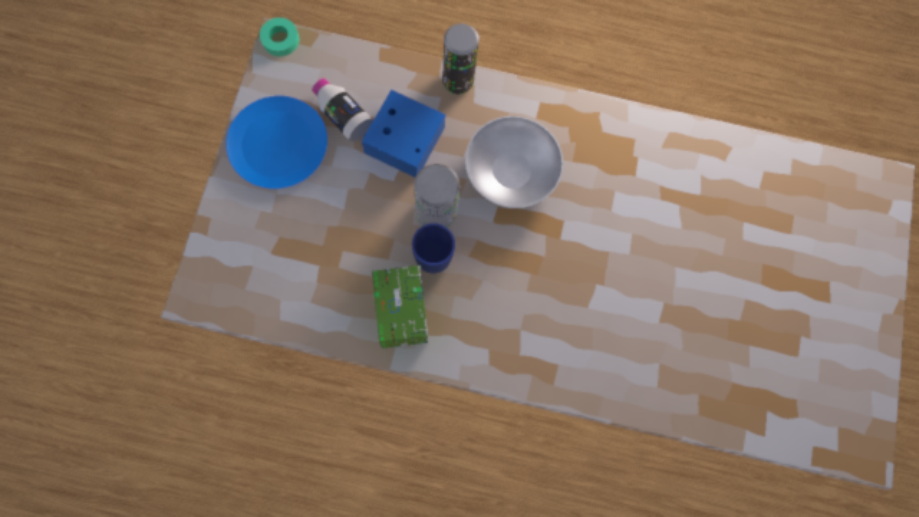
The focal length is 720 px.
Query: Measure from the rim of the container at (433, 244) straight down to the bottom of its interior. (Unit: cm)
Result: 6.3
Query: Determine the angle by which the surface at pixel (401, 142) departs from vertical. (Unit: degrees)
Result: 90
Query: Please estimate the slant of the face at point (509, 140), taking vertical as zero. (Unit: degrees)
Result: 60
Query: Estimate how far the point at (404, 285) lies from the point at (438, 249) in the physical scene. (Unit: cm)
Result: 11.2
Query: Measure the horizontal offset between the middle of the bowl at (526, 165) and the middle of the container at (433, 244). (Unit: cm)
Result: 19.1
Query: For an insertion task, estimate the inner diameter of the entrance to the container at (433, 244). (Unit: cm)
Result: 5.8
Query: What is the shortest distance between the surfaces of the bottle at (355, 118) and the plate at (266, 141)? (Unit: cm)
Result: 0.8
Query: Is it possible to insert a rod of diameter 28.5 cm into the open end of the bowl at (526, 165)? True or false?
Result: False.
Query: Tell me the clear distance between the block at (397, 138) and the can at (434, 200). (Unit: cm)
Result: 2.9
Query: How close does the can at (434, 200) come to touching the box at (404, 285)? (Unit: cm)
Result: 7.7
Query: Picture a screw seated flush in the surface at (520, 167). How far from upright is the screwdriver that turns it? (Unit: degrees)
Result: 0
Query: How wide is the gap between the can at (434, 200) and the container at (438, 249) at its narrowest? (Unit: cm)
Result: 0.8
